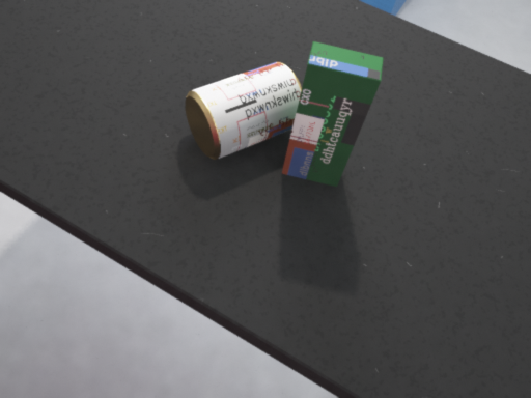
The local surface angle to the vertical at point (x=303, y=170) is 0 degrees.
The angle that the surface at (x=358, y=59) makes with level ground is 0 degrees.
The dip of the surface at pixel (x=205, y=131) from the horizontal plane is 89 degrees.
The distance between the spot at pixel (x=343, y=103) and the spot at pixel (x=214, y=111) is 13 centimetres.
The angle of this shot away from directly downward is 34 degrees.
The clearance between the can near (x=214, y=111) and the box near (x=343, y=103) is 1 centimetre.
